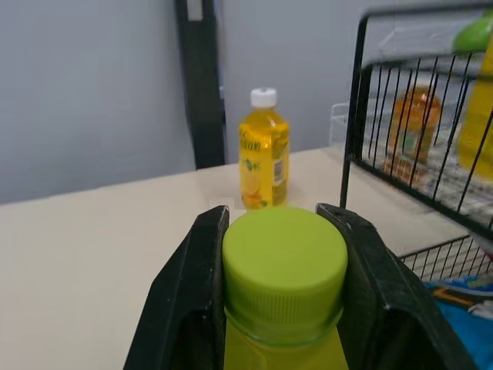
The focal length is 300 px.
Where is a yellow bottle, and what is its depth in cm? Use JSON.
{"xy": [263, 150], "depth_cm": 36.3}
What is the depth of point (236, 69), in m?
0.637
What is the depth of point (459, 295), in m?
0.183
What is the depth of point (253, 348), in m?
0.074
